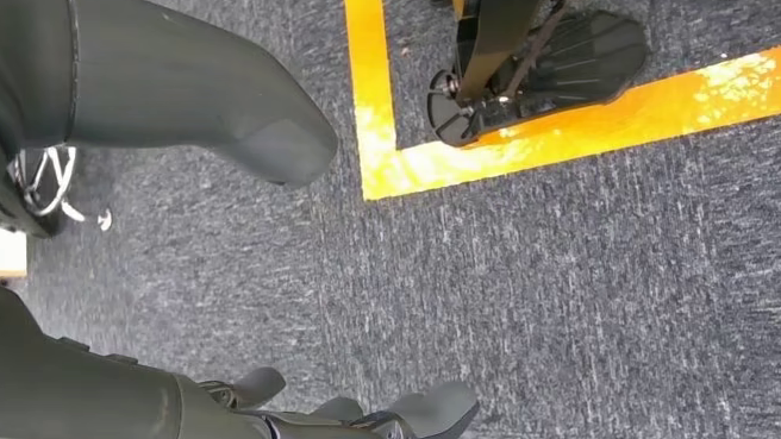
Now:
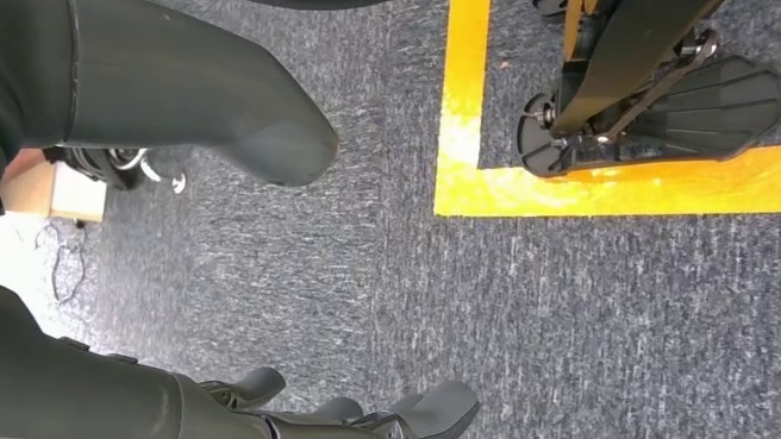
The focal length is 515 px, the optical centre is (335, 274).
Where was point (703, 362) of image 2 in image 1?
[626, 284]
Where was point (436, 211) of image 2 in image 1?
[365, 197]
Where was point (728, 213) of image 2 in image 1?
[621, 148]
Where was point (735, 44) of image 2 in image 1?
[597, 2]
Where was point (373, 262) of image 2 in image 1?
[314, 257]
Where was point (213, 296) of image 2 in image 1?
[159, 326]
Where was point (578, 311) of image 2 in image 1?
[511, 262]
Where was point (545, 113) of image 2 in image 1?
[449, 84]
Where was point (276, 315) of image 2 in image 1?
[227, 331]
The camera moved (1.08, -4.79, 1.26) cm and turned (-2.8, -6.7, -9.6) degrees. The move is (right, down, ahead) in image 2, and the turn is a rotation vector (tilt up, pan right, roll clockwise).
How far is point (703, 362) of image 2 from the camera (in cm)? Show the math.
Same point in image 1: (626, 284)
Lens distortion: small
Corrected for the turn = (626, 284) rotated by (2.8, 6.7, 9.6) degrees = (706, 316)
Parallax in y = 316 - 362 = -46 px
Pixels from centre = 316 - 274 = 42 px
Depth = (focal length · move down - pixels from centre · move ahead) / parallax = (515 · (-4.79) - 42 · 1.26) / (-46) = (-2466.85 - 52.92) / (-46) = -2519.77 / (-46) = 54.8 cm
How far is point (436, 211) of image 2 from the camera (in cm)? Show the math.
Same point in image 1: (365, 197)
Lens distortion: small
Corrected for the turn = (365, 197) rotated by (2.8, 6.7, 9.6) degrees = (441, 181)
Parallax in y = 181 - 211 = -30 px
Pixels from centre = 181 - 274 = -93 px
Depth = (focal length · move down - pixels from centre · move ahead) / parallax = (515 · (-4.79) - (-93) · 1.26) / (-30) = (-2466.85 - (-117.18)) / (-30) = -2349.67 / (-30) = 78.3 cm
